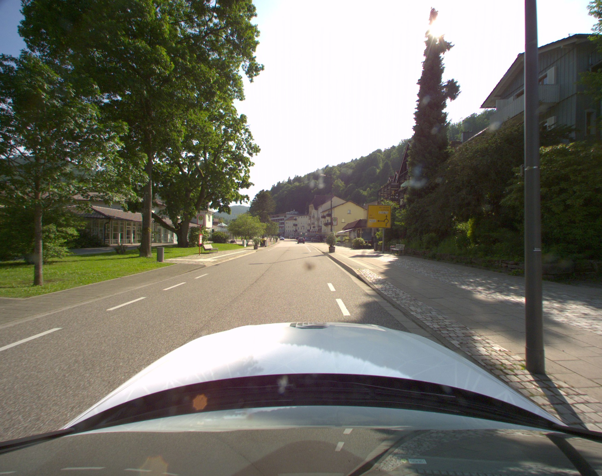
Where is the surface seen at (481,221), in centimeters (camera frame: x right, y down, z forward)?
(929, -80, 1189)

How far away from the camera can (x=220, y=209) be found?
34.0 metres

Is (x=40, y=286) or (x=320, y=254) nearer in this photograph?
(x=40, y=286)

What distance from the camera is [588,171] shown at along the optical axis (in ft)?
24.1

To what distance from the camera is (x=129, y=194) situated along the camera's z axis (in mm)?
8839

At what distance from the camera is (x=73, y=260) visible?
479 inches

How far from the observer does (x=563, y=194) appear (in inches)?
296

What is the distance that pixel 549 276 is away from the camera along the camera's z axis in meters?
7.26

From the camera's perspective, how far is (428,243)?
15.3m

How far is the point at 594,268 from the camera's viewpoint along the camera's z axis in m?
6.99

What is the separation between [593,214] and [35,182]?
17882mm

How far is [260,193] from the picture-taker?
75.0m

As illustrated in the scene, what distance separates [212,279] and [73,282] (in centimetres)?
427

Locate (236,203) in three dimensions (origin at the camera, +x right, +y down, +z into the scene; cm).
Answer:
(-1063, -505, 3467)

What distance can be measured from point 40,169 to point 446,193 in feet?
57.1

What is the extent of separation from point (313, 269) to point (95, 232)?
30923 millimetres

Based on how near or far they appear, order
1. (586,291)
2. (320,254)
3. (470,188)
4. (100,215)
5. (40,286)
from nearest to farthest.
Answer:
(586,291) < (40,286) < (470,188) < (320,254) < (100,215)

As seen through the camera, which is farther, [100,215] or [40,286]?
[100,215]

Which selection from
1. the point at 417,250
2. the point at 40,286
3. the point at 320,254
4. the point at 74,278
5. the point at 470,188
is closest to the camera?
the point at 40,286

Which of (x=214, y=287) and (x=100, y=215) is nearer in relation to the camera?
(x=214, y=287)

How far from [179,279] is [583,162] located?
48.5 feet

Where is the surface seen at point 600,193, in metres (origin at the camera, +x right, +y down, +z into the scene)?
(8.93, -1.30, 6.82)

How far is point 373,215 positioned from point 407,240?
3.84 metres
